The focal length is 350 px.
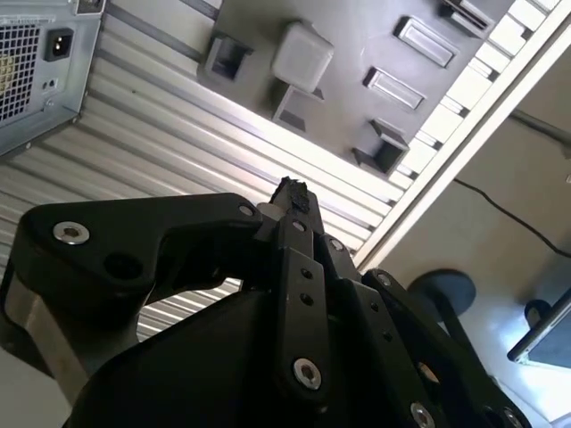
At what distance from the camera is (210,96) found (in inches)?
13.49

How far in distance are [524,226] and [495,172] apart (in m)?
0.30

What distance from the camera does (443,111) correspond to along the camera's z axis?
348 millimetres

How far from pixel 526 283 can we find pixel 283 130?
5.420ft

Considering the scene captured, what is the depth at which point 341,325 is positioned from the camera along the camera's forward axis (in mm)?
90

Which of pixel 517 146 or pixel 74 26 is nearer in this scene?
pixel 74 26

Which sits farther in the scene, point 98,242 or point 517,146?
point 517,146

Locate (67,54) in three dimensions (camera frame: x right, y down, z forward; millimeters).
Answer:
(-185, -135, 297)

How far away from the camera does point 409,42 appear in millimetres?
303

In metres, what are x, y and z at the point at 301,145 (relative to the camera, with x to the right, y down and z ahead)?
(0.017, -0.070, 0.369)

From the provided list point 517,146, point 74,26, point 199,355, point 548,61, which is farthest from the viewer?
point 517,146

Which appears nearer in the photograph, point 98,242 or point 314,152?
point 98,242

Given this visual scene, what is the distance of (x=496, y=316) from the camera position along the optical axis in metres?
1.65

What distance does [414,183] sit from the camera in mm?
392

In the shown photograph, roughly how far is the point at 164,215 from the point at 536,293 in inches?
76.09

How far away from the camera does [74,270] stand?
6.3cm

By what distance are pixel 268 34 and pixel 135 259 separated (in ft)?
0.95

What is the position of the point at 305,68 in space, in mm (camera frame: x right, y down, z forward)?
(12, -80, 194)

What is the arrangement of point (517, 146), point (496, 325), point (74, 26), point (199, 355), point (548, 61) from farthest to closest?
point (496, 325) > point (517, 146) > point (548, 61) > point (74, 26) > point (199, 355)

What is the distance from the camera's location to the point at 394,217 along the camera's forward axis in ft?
1.36

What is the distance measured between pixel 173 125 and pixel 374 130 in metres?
0.20

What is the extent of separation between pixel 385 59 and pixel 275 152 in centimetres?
13.8

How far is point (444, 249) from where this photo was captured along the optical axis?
1435 mm
